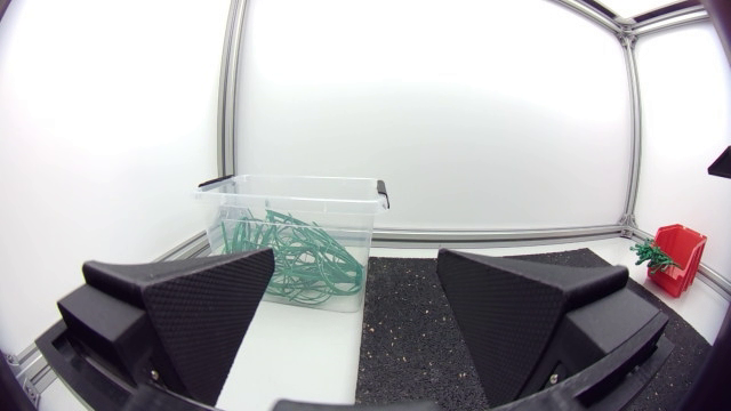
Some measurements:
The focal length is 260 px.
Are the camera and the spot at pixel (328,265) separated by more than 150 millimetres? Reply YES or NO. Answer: YES
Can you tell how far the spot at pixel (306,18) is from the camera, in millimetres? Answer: 562 millimetres
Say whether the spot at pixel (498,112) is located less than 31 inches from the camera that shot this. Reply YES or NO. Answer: YES
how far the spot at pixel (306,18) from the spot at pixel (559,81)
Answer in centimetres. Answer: 72.7 centimetres
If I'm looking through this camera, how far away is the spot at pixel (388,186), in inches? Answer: 24.6 inches
